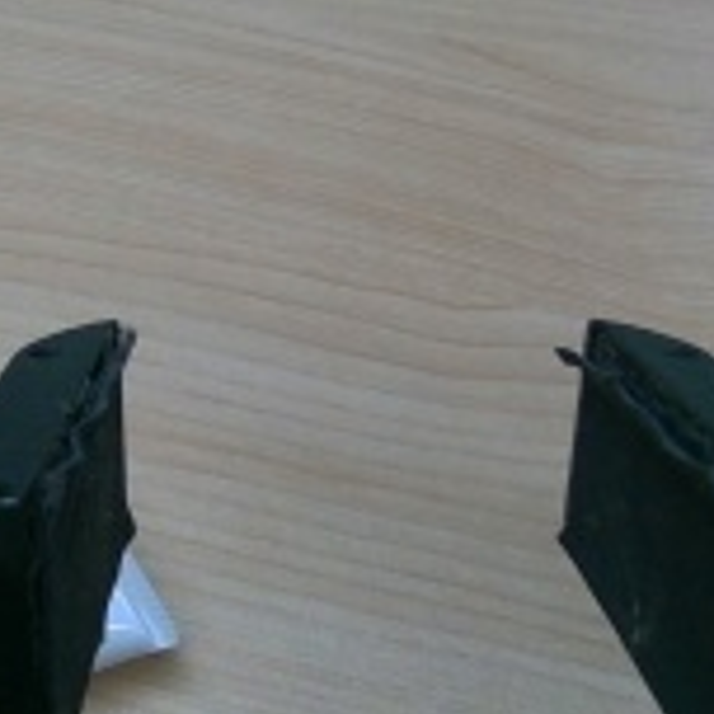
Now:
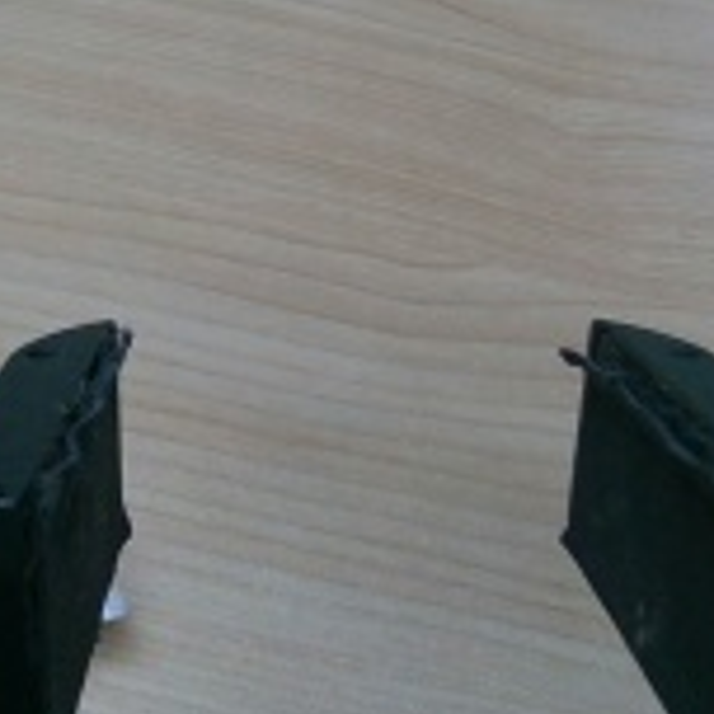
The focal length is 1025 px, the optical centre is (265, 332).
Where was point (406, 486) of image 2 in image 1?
[447, 521]
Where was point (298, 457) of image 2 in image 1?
[342, 493]
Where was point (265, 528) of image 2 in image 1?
[311, 562]
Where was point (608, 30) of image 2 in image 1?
[638, 77]
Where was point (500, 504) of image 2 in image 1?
[539, 540]
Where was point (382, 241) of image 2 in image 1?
[421, 283]
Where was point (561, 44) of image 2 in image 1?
[592, 91]
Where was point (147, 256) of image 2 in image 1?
[194, 296]
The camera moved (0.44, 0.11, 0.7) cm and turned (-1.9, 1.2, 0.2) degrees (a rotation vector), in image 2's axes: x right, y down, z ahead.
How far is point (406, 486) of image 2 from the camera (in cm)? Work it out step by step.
Same point in image 1: (447, 521)
Lens distortion: small
With the camera's turn undone = (447, 521) rotated by (1.9, -1.2, -0.2) degrees = (425, 485)
Disparity in x = 425 - 406 = 19 px
Pixels from centre = 425 - 265 = 160 px
Depth = (focal length * move right - pixels from centre * move ahead) / disparity = (1025 * 0.44 - 160 * 0.7) / 19 = (451 - 112) / 19 = 339 / 19 = 17.8 cm
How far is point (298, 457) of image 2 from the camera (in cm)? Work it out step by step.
Same point in image 1: (342, 493)
Lens distortion: small
With the camera's turn undone = (342, 493) rotated by (1.9, -1.2, -0.2) degrees = (321, 458)
Disparity in x = 321 - 298 = 23 px
Pixels from centre = 321 - 265 = 56 px
Depth = (focal length * move right - pixels from centre * move ahead) / disparity = (1025 * 0.44 - 56 * 0.7) / 23 = (451 - 39.2) / 23 = 411.8 / 23 = 17.9 cm
